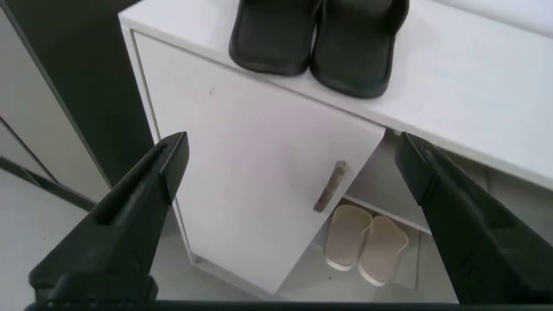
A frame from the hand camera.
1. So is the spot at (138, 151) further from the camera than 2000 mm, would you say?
no
